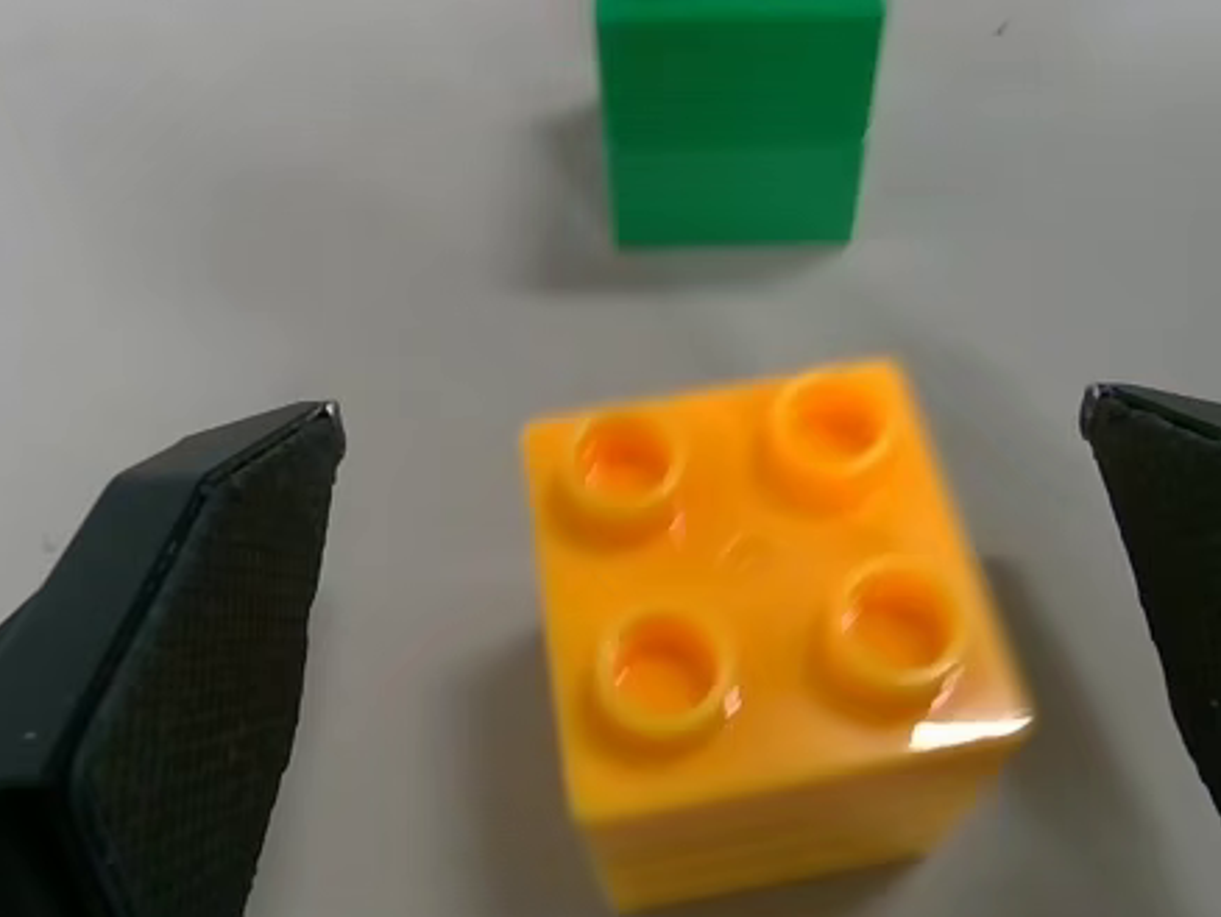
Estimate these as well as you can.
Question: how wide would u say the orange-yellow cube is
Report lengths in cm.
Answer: 3.3 cm

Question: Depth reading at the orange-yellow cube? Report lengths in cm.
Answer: 8.0 cm

